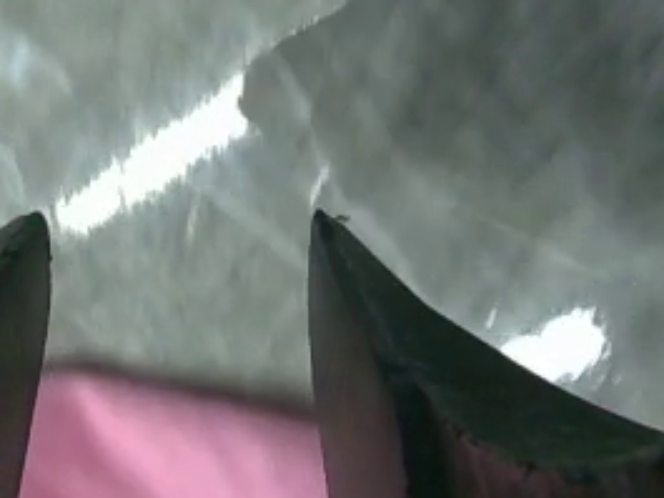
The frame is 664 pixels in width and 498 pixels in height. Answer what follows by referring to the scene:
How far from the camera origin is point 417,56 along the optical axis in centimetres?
16.0

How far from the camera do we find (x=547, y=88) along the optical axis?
0.156m

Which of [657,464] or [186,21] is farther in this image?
[186,21]

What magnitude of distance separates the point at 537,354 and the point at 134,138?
0.082 meters

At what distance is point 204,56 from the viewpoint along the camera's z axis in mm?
172

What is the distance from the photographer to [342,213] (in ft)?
0.578

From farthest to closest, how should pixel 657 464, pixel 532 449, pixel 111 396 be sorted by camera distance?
pixel 111 396, pixel 532 449, pixel 657 464

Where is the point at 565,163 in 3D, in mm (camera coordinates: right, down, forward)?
(36, -14, 160)

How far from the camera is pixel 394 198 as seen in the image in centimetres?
17.2

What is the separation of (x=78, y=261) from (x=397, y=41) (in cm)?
8.2

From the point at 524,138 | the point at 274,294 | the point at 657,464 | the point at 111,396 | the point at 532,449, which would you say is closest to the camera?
the point at 657,464

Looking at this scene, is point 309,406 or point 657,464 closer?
point 657,464

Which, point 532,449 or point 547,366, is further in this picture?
point 547,366

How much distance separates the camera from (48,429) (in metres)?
0.221

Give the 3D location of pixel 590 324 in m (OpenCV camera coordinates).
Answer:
(0.042, 0.012, 0.170)

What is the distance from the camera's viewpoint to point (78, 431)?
21.9cm

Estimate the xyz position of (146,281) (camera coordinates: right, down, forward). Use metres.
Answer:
(-0.037, 0.006, 0.196)

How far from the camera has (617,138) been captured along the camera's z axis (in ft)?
0.513

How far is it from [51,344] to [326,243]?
0.100 meters

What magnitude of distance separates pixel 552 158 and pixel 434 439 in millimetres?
94

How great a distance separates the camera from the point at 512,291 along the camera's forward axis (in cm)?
17.2

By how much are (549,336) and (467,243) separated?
2.1 cm
